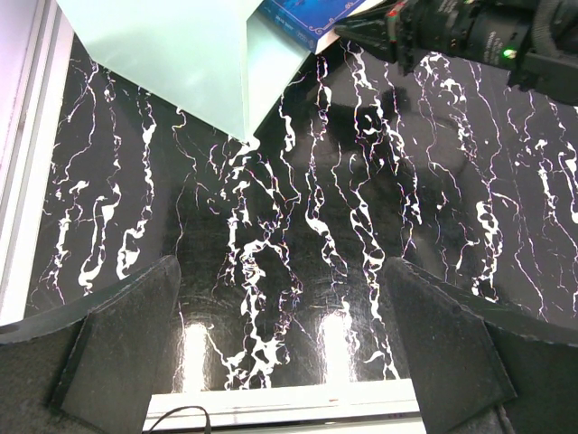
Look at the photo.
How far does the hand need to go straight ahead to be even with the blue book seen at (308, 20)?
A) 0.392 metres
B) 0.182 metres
A)
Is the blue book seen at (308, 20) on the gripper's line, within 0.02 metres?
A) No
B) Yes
A)
